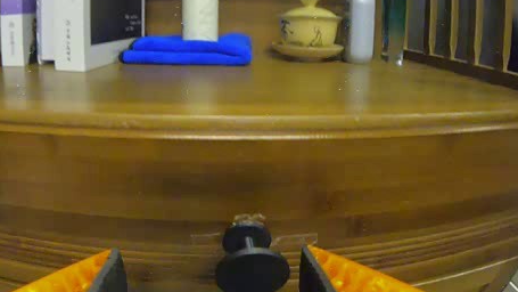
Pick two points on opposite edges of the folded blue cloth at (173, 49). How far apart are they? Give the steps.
Actual span ≈ 13.1 cm
Opposite edges: (128, 49), (252, 49)
Apparent span = 252 − 128 = 124 px
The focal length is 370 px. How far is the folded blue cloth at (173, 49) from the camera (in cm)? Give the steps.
Depth = focal length × actual span / apparent span = 370 × 13.1 / 124 = 39.1 cm
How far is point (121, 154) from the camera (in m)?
0.191
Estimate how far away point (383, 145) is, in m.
0.189
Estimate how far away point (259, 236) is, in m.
0.181
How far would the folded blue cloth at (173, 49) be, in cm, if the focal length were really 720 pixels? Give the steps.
Depth = focal length × actual span / apparent span = 720 × 13.1 / 124 = 76.1 cm
